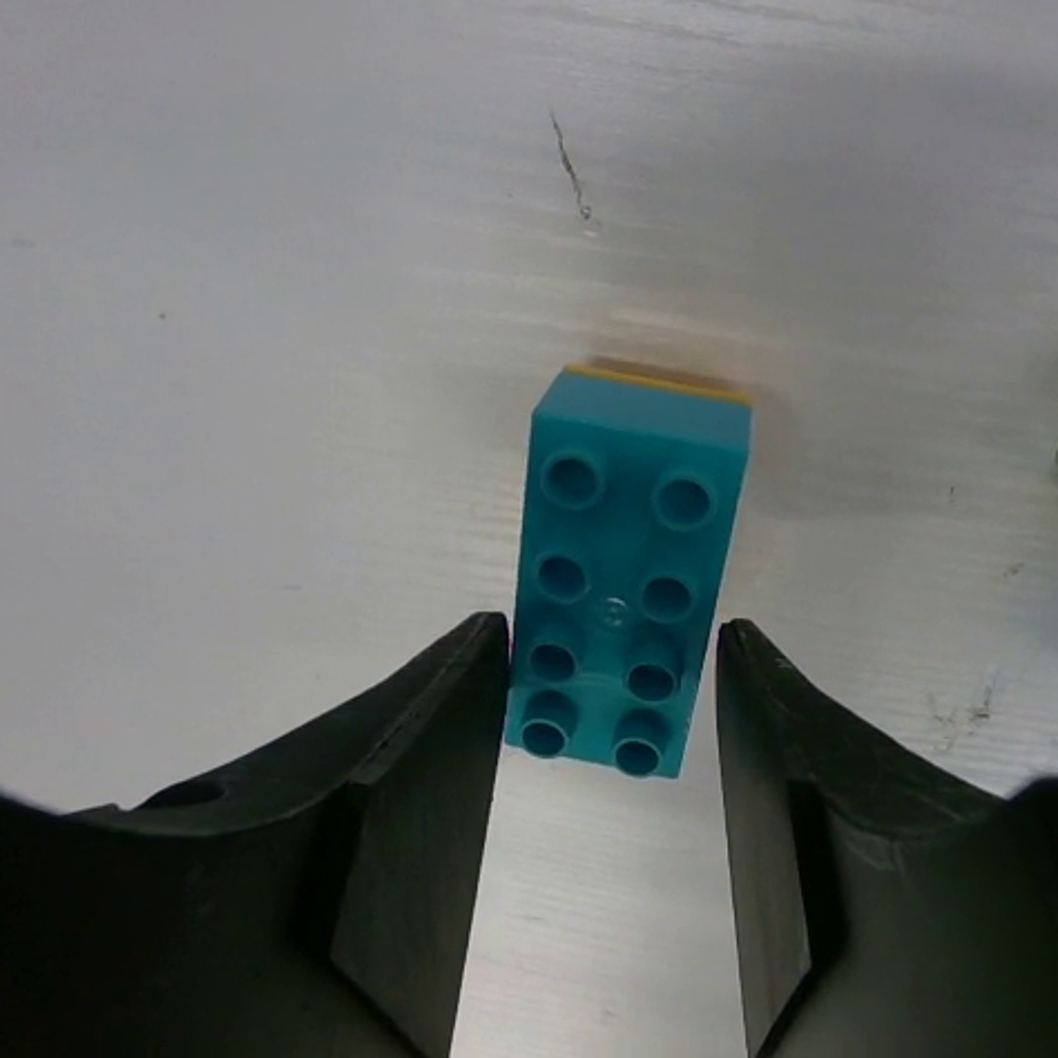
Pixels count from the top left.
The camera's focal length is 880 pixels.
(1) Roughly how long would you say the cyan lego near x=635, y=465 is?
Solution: about 2.5 in
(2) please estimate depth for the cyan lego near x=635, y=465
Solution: about 4.9 in
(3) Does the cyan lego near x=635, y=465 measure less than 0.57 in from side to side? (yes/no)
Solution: no
